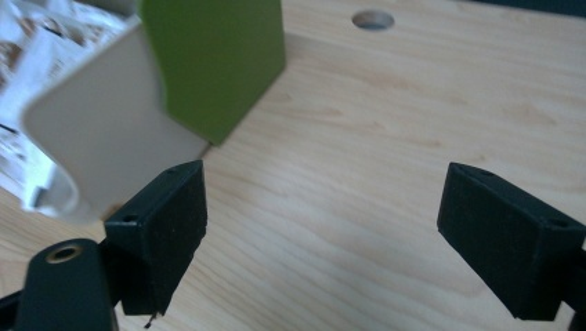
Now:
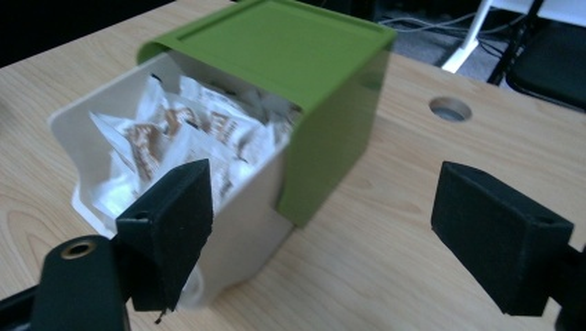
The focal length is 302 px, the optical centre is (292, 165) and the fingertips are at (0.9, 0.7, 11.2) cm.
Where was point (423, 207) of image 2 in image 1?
[343, 109]
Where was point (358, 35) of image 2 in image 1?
out of view
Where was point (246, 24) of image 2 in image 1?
out of view
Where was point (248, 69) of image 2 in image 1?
out of view
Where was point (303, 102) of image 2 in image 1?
out of view
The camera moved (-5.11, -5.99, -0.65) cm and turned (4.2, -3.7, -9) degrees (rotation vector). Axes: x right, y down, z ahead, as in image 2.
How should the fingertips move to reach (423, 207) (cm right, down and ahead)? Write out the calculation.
Match in image 1: (343, 109)
Lens distortion: small
With the camera's turn undone = (343, 109) rotated by (-4.2, 3.7, 9) degrees = (369, 141)
Shift in y = 141 - 207 = -66 px
Pixels from centre = 141 - 165 = -24 px
Depth = (focal length * move down - pixels from centre * move ahead) / shift = (302 * (-5.99) - (-24) * (-0.65)) / (-66) = (-1808.98 - 15.6) / (-66) = -1824.58 / (-66) = 27.6 cm
Right of the camera = (x - centre x) * depth / focal length = (423 - 292) * 27.6 / 302 = 12.0 cm
Down from the camera = (y - centre y) * depth / focal length = (207 - 165) * 27.6 / 302 = 3.8 cm
From the fingertips = (right, down, depth) - fingertips = (12.0, 3.8, 27.6) - (0.9, 0.7, 11.2) = (11.1, 3.1, 16.4) cm
Between the fingers? no
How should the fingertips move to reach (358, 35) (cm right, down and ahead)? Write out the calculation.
Match in image 1: out of view, so can't triangulate
Estimated depth ≈ 23.2 cm
Right of the camera = (x - centre x) * depth / focal length = (358 - 292) * 23.2 / 302 = 5.1 cm
Down from the camera = (y - centre y) * depth / focal length = (35 - 165) * 23.2 / 302 = -10.0 cm
From the fingertips = (right, down, depth) - fingertips = (5.1, -10.0, 23.2) - (0.9, 0.7, 11.2) = (4.2, -10.7, 12.0) cm
Between the fingers? no
